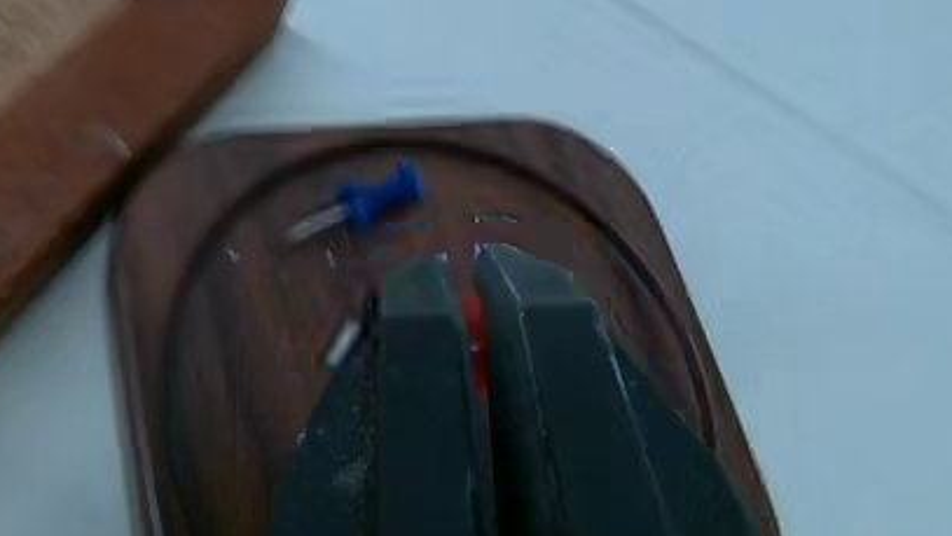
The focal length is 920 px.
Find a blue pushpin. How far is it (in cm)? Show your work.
Pixel: (363, 207)
Endpoints: (285, 237), (421, 180)
Span in pixels = sqrt((421 - 285)^2 + (237 - 180)^2) = 147 px
True span ≈ 2.4 cm
Distance = focal length * true span / span in pixels = 920 * 2.4 / 147 = 15.0 cm
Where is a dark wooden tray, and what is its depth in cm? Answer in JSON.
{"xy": [228, 314], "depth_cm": 12.8}
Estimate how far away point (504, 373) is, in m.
0.076
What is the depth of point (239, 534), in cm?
11.4
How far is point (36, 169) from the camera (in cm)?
12.8
